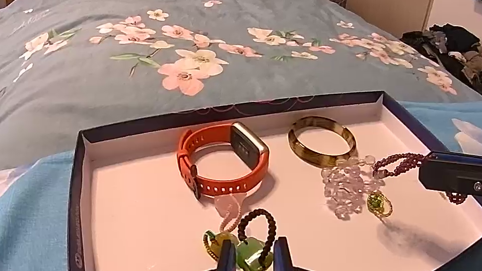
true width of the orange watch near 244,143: 2.6 in
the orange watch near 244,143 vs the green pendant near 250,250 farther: the orange watch
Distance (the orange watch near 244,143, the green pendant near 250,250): 4.8 in
